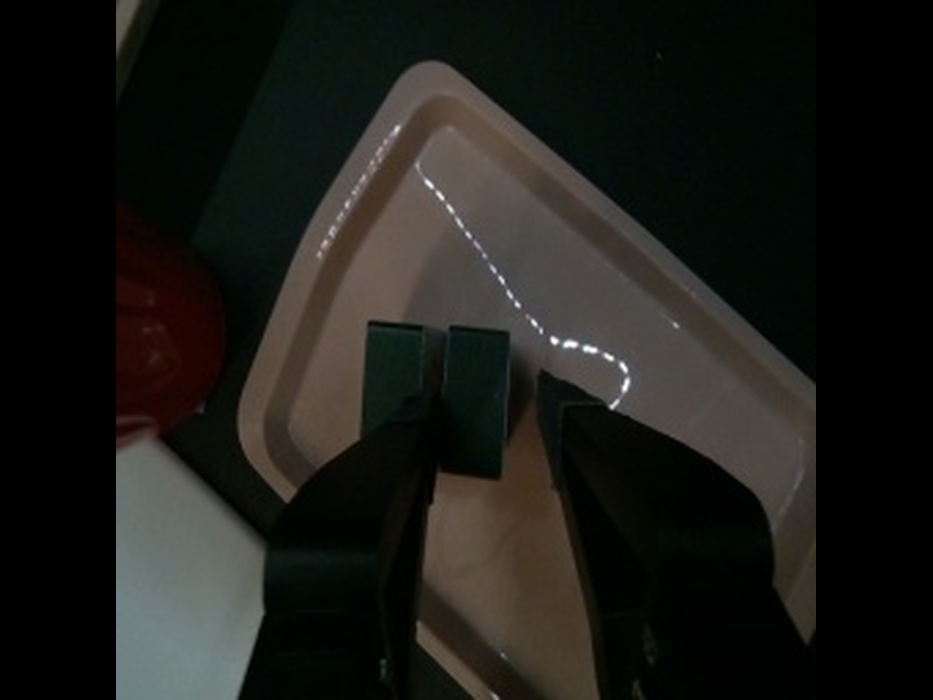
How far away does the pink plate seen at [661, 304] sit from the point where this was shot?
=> The camera is 6.4 inches from the pink plate seen at [661, 304].
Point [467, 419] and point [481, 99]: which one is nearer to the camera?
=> Point [467, 419], by the look of it.
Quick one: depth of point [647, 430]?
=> About 3.9 inches.
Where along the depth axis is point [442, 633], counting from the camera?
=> Close to 6.6 inches.
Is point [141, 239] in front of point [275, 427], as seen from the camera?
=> Yes
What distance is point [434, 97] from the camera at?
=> The depth is 6.6 inches.
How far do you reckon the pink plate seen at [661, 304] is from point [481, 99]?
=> Estimated: 3.6 inches.
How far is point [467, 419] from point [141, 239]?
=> Estimated: 4.8 inches.
